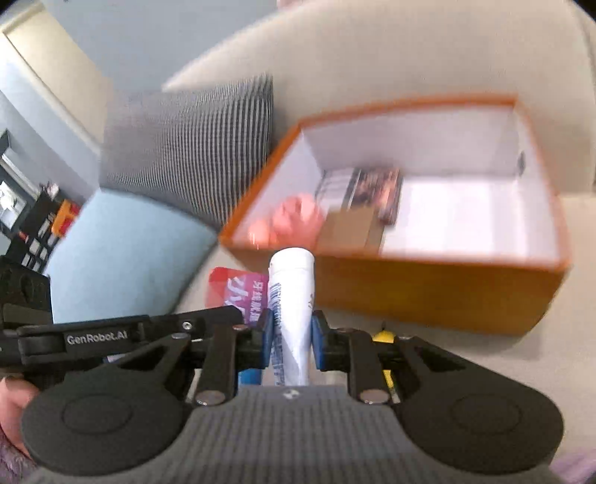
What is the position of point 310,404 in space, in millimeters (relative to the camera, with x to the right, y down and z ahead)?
(4, 32, 56)

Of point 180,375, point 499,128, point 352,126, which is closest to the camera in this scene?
point 180,375

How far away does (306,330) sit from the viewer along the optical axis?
128mm

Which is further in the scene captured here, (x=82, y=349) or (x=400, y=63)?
(x=400, y=63)

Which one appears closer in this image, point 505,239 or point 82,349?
point 82,349

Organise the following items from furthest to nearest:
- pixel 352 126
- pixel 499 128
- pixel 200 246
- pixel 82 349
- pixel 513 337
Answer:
1. pixel 200 246
2. pixel 352 126
3. pixel 499 128
4. pixel 513 337
5. pixel 82 349

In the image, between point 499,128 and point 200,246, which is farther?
point 200,246

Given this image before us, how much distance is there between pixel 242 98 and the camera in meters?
0.358

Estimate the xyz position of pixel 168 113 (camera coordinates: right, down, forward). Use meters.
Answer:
(-0.221, -0.266, 0.413)

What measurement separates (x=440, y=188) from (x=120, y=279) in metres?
0.508

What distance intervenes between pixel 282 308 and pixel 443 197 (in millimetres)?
286

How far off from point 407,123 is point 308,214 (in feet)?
0.562

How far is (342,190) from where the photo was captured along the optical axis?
0.383m

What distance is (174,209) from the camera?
489 mm

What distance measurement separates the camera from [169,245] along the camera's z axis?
44.6cm

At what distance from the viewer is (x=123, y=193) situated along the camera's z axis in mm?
525

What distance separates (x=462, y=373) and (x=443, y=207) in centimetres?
29.6

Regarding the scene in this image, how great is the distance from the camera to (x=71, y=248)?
1.476 ft

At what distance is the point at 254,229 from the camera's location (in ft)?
0.963

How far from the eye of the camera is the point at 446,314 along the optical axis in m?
0.190

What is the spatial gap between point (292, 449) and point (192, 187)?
480 mm

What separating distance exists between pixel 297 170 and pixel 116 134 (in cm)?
43.8

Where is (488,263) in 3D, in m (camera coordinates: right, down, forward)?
(0.105, 0.002, 0.120)
